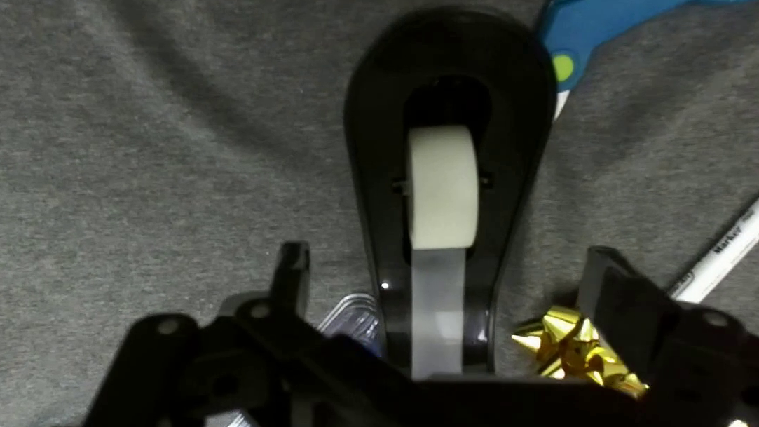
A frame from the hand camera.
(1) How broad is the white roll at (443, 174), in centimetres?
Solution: Approximately 2.1 centimetres.
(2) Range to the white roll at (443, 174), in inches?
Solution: Roughly 6.2 inches from the viewpoint.
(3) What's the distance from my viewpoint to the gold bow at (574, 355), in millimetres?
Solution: Looks like 240 millimetres.
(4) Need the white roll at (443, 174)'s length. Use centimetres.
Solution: Estimated 4.0 centimetres.
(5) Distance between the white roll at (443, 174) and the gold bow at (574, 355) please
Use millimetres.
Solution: I'd say 136 millimetres.
